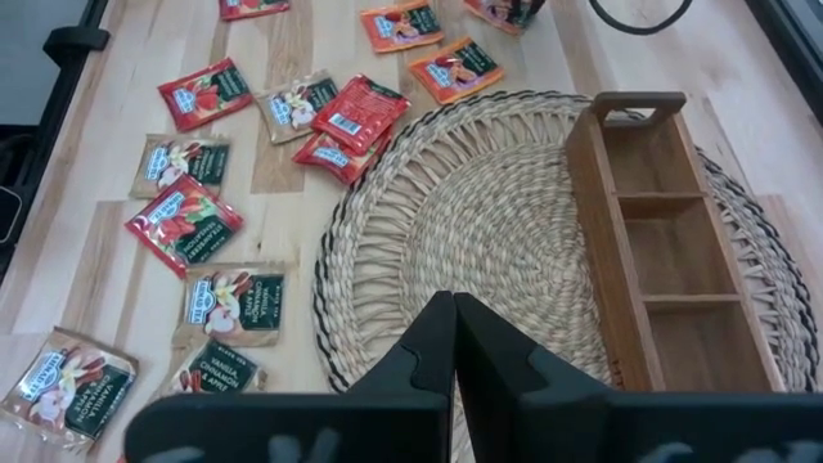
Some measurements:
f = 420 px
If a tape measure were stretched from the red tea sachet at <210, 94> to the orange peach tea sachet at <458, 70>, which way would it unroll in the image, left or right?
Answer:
right
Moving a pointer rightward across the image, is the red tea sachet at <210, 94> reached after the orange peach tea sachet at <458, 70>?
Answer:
no
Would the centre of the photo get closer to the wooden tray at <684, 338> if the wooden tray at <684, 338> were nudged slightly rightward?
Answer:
no
